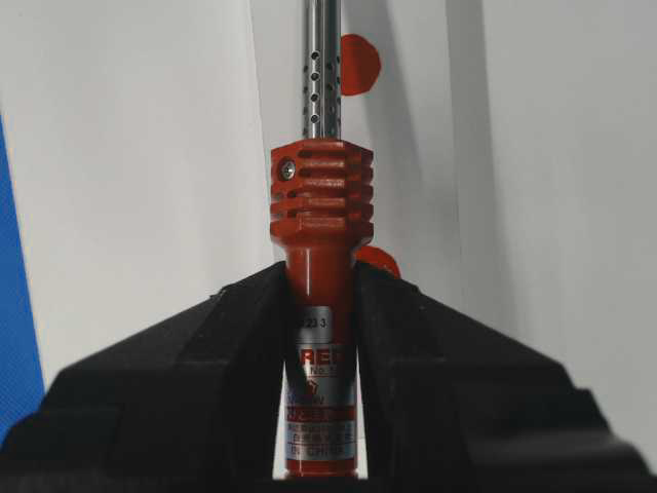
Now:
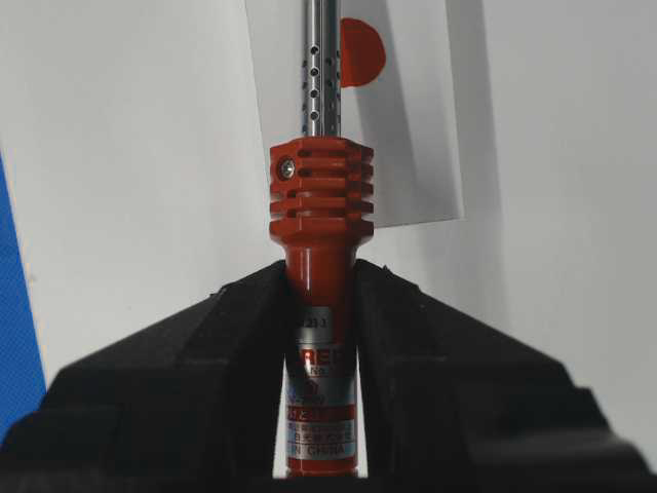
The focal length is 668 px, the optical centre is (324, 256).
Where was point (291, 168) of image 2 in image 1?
moved
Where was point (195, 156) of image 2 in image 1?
hidden
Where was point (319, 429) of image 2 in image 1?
moved
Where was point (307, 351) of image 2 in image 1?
moved
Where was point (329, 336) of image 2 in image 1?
moved
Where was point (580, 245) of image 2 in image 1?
hidden
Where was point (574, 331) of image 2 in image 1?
out of view
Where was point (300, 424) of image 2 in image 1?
moved
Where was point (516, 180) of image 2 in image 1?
hidden
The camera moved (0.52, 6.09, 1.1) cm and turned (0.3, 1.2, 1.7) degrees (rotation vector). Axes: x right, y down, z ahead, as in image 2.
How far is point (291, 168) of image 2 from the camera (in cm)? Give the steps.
Same point in image 1: it moved, so can't triangulate
Depth by eye ≈ 15.3 cm
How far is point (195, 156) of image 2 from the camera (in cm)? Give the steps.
Same point in image 1: hidden, so can't triangulate
Depth by eye ≈ 21.0 cm
